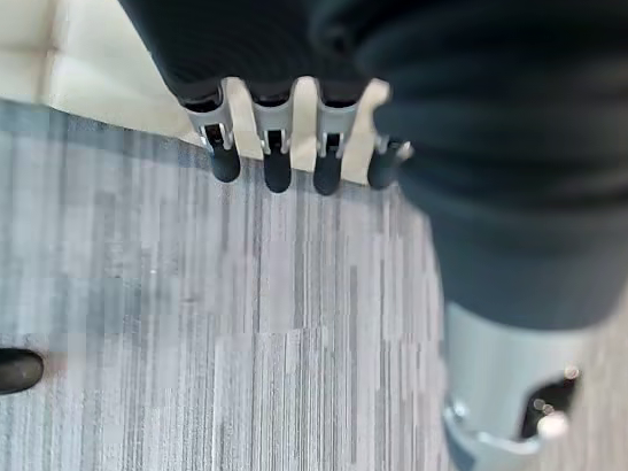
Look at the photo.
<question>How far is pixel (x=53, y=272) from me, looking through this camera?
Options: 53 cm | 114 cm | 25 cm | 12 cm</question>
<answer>53 cm</answer>
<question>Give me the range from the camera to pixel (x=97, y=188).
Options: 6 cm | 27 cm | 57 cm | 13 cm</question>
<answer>57 cm</answer>
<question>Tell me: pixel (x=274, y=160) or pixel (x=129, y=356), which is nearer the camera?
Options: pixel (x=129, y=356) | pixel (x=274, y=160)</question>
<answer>pixel (x=274, y=160)</answer>
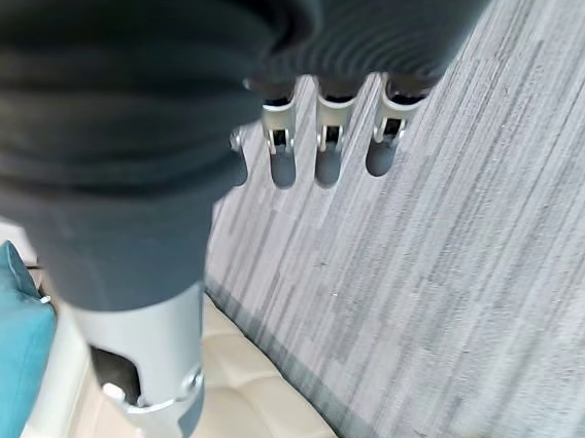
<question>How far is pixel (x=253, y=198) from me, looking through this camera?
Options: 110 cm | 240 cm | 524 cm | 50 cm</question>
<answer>110 cm</answer>
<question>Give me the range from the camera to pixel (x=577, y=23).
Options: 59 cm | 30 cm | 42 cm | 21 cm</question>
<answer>59 cm</answer>
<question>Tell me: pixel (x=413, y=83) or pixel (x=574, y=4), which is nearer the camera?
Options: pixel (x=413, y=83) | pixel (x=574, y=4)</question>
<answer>pixel (x=413, y=83)</answer>
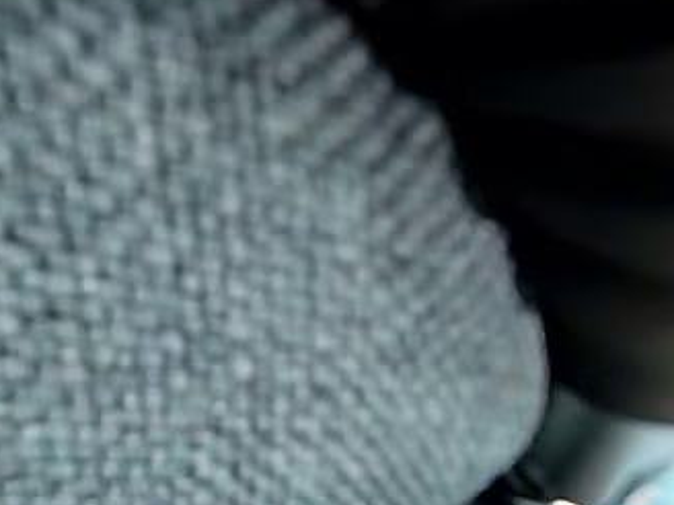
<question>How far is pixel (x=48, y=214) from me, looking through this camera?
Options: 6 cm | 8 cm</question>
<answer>6 cm</answer>
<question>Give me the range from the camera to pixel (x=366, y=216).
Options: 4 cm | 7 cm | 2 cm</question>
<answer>7 cm</answer>
